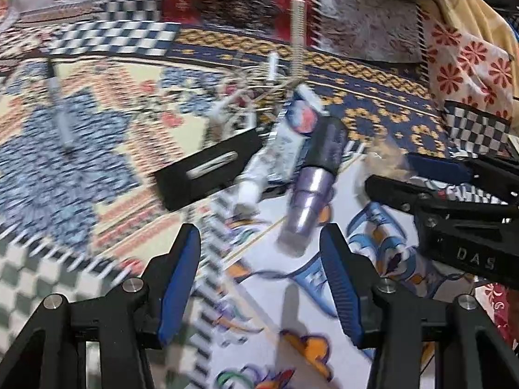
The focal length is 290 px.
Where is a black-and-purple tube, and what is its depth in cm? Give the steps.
Position in the image: (318, 175)
Opposite edges: (296, 180), (332, 192)
Span in pixels = sqrt((332 - 296)**2 + (192 - 180)**2) = 38 px
True span ~ 2.3 cm
Depth = focal length * true span / span in pixels = 290 * 2.3 / 38 = 17.6 cm
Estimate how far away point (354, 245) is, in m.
0.171
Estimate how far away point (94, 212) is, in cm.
15.2
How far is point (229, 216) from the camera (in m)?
0.169
